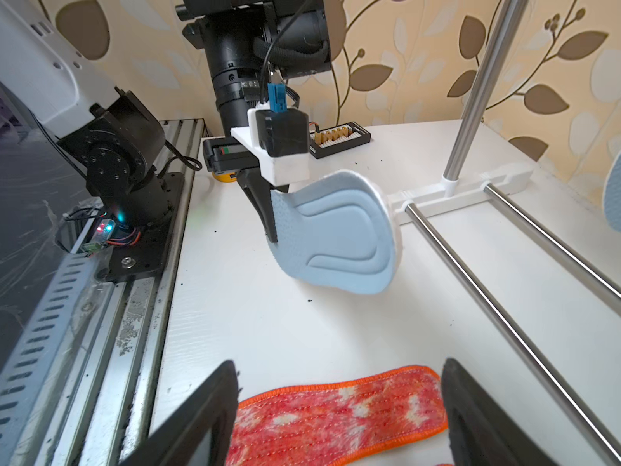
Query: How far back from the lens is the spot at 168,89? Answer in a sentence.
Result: Along the camera's viewing axis, the spot at 168,89 is 59 centimeters out.
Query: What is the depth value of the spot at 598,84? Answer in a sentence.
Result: The depth of the spot at 598,84 is 42 centimeters.
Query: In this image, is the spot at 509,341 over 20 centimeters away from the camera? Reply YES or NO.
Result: YES
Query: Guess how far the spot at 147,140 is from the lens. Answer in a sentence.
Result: The spot at 147,140 is at a depth of 32 centimeters.
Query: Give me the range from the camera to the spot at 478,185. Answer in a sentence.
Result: The spot at 478,185 has a depth from the camera of 41 centimeters.
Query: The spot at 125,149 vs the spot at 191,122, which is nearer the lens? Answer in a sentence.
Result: In this photo, of the spot at 125,149 and the spot at 191,122, the one closer to the camera is the spot at 125,149.
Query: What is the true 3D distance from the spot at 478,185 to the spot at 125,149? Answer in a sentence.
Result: Measured in 3D, the distance from the spot at 478,185 to the spot at 125,149 is 49 centimeters.
